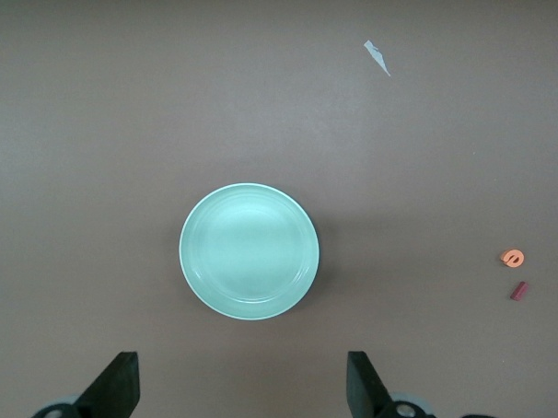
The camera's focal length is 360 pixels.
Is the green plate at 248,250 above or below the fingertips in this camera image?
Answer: above
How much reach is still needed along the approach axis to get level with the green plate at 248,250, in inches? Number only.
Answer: 14.1
